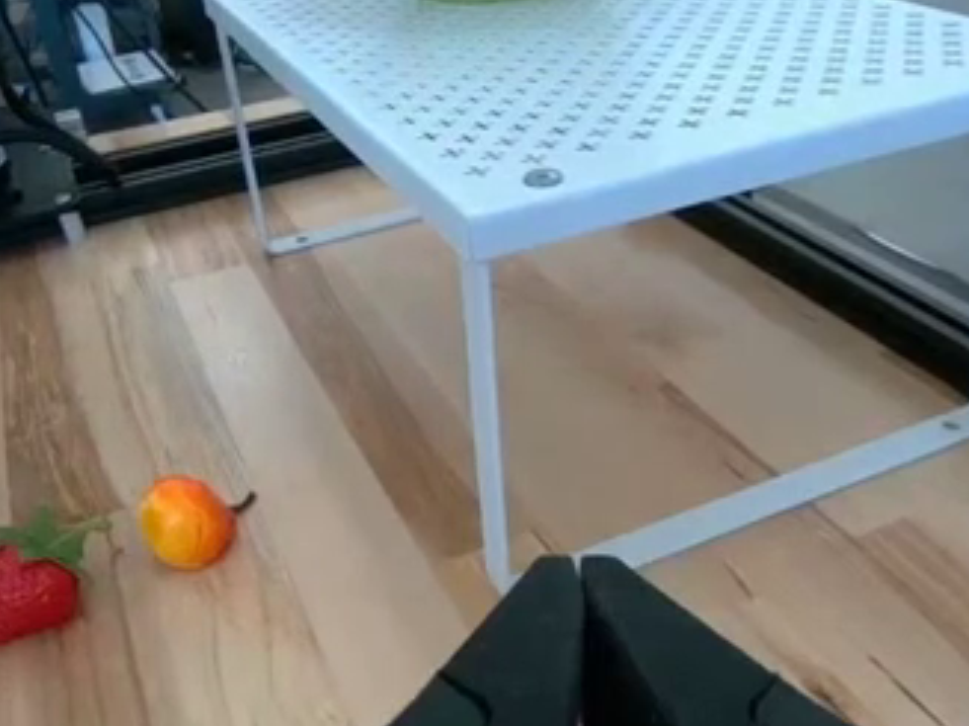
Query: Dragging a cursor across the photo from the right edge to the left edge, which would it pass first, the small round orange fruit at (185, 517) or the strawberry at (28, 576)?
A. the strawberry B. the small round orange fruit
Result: B
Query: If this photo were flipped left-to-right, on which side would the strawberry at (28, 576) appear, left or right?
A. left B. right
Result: B
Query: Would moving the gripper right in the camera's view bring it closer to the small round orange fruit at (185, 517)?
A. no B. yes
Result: A
